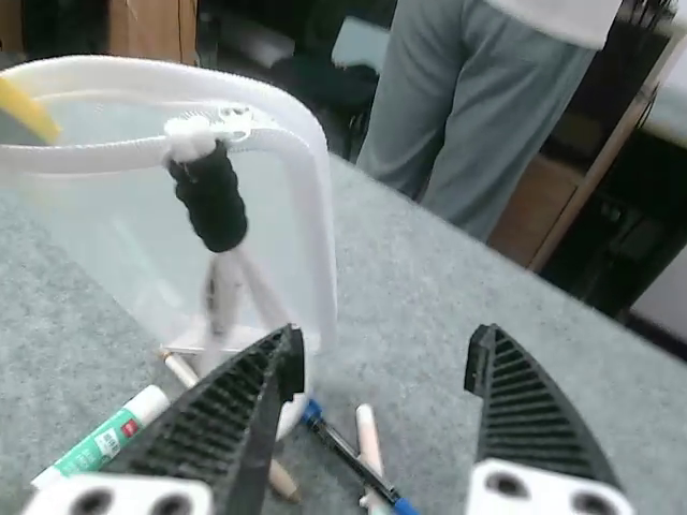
Q1. Would you say the spot at pixel [296, 23] or the glue stick at [102, 440] is farther from the camera?
A1. The spot at pixel [296, 23].

Q2. how much further is the spot at pixel [56, 25] than the spot at pixel [684, 221] from the cam
Round it.
A2. Approx. 29 cm.

Q3. For this photo, is the spot at pixel [345, 337] or the spot at pixel [342, 106] closer to the camera?
A3. The spot at pixel [345, 337].

Q4. how far away is the spot at pixel [432, 98] from the camera in this shot
Round it.
A4. Approx. 89 cm.

